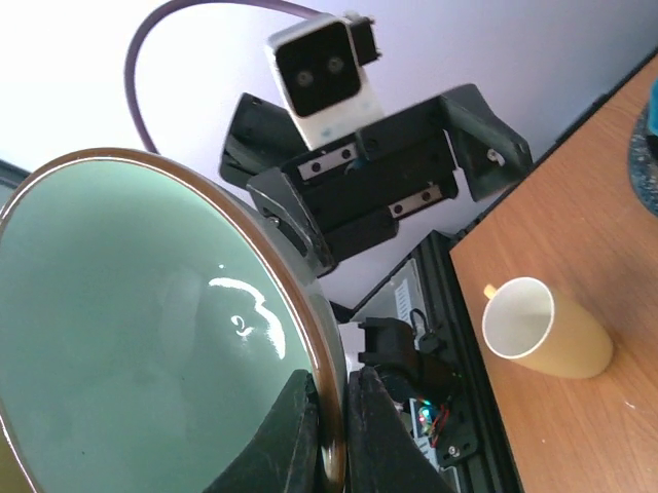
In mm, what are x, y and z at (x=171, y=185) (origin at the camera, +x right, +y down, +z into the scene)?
(-41, -15, 104)

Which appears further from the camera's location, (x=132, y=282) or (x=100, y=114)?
(x=100, y=114)

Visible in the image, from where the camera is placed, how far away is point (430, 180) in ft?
0.833

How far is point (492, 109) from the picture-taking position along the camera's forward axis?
0.621m

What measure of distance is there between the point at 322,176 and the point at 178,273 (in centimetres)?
13.7

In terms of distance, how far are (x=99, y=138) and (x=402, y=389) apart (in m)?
0.615

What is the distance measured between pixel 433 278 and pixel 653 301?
1.133 ft

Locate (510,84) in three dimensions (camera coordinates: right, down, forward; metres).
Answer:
(0.272, -0.239, 0.596)

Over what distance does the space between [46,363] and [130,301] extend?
36 millimetres

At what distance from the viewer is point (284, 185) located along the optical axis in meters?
0.205

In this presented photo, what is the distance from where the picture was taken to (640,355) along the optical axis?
365mm

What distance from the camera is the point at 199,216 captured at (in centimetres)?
11.1

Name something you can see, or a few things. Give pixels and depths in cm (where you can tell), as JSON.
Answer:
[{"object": "mug", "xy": [545, 329]}, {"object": "bowl", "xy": [144, 339], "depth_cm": 14.1}]

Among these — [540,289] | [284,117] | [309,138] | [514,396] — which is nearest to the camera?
[309,138]

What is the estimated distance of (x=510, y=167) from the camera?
18.9 centimetres

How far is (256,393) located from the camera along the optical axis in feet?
0.427

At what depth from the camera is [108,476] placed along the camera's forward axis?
0.443 ft
